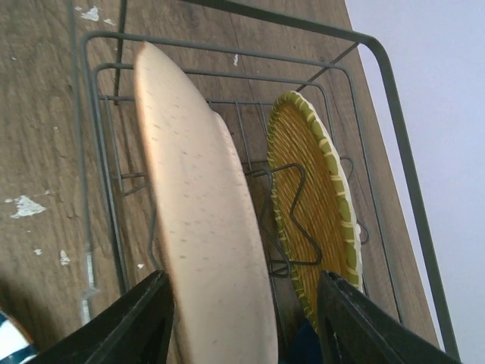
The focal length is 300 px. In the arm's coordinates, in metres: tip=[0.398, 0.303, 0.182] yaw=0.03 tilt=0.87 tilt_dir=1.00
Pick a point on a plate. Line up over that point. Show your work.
Plate: at (214, 263)
Where the gripper would land: (245, 288)
Offset right in the picture ≈ -0.017 m
Offset up in the picture ≈ 0.009 m
Picture right, in the arm's axes = (cos(yaw), sin(yaw)) = (cos(0.03), sin(0.03)) = (1.000, 0.030)
Picture up, in the arm's axes = (-sin(yaw), cos(yaw)) = (-0.030, 1.000)
Move = offset right × picture right + offset up × picture up = -0.017 × (1.000, 0.030) + 0.009 × (-0.030, 1.000) = (-0.017, 0.008) m
New position = tip + move = (0.398, 0.303) + (-0.017, 0.008) = (0.381, 0.311) m
Length of the move = √((-0.017)² + 0.008²) = 0.019 m
Lined up to begin with (within 0.02 m)? 0.019 < 0.02, so yes
